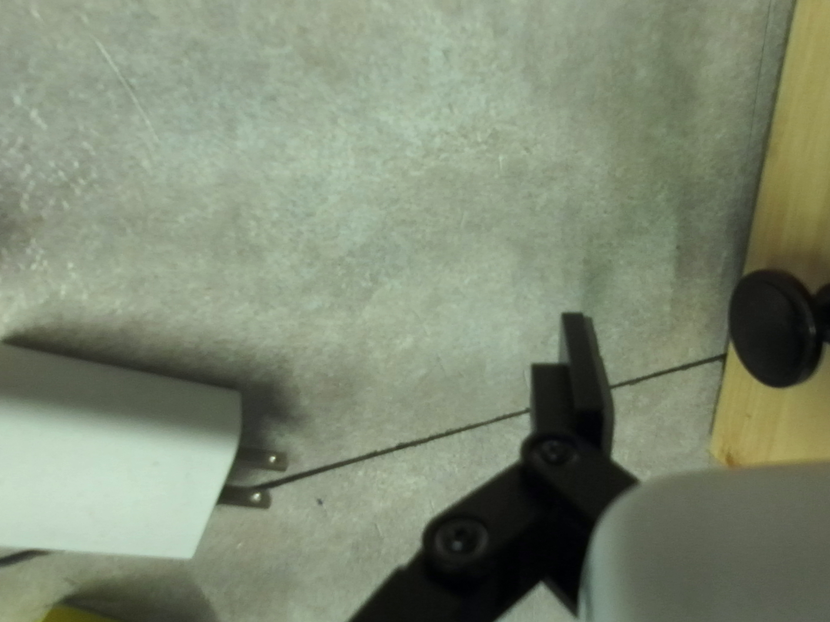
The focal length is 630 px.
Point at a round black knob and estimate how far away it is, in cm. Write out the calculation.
Pixel: (785, 320)
Edge pixels: (782, 386), (803, 286)
Size in the image = sqrt((803 - 782)^2 + (386 - 286)^2) = 102 px
Physical size ≈ 2.8 cm
Depth = focal length * physical size / size in the image = 630 * 2.8 / 102 = 17.3 cm
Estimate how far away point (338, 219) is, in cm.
15.3
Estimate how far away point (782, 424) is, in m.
0.196
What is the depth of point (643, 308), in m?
0.202
